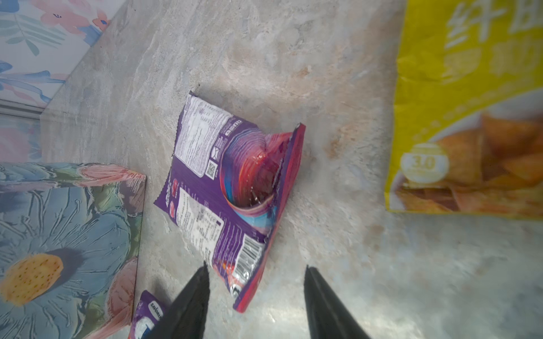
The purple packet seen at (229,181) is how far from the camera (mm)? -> 138 millimeters
